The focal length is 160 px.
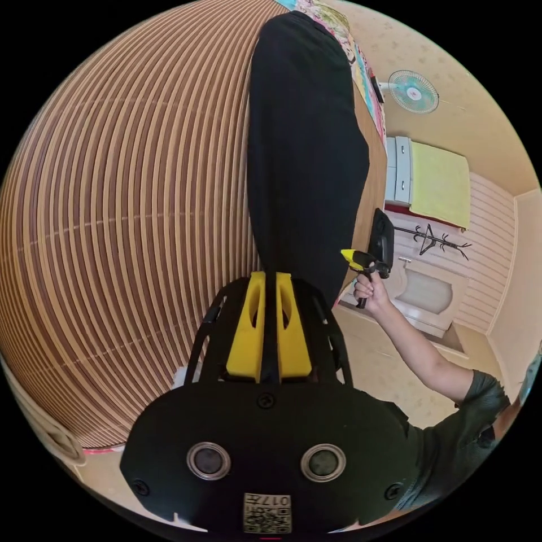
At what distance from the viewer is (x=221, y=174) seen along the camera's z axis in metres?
0.119

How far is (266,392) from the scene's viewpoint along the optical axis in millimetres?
48

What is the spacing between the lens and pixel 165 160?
81mm

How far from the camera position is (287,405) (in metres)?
0.044

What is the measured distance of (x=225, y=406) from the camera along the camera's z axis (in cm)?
4.3
